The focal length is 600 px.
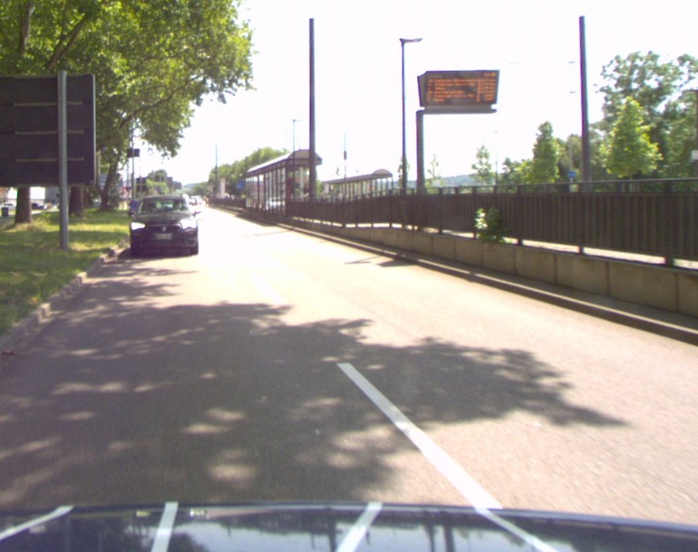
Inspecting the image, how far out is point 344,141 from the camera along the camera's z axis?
64.1 feet

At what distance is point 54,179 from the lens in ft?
50.4

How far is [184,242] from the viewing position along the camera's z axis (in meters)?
14.7

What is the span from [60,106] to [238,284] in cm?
838

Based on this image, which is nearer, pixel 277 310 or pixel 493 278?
pixel 277 310

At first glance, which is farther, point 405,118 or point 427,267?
point 405,118

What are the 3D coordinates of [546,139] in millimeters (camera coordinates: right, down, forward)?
(17629, -13344, 64614)

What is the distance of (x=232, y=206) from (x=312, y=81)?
3133cm

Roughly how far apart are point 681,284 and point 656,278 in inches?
19.7

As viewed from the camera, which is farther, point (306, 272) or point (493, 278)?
point (306, 272)

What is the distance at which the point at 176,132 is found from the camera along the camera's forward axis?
185ft

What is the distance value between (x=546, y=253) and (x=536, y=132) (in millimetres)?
58542

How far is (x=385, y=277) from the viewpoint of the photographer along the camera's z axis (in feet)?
39.3

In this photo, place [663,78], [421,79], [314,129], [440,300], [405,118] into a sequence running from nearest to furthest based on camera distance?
1. [440,300]
2. [421,79]
3. [405,118]
4. [314,129]
5. [663,78]

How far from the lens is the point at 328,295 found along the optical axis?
10.1 meters

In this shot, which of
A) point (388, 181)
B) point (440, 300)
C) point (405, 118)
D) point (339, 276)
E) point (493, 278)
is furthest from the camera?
point (388, 181)

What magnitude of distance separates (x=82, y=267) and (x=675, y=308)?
33.2 ft

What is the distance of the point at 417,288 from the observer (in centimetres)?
1084

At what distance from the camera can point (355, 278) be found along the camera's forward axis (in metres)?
12.0

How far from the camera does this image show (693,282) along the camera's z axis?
7.78 m

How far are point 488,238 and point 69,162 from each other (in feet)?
36.0

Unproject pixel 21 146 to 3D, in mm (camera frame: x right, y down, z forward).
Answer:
(-9198, -3559, 15023)

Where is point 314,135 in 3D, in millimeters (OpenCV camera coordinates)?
(-1609, -5913, 25655)
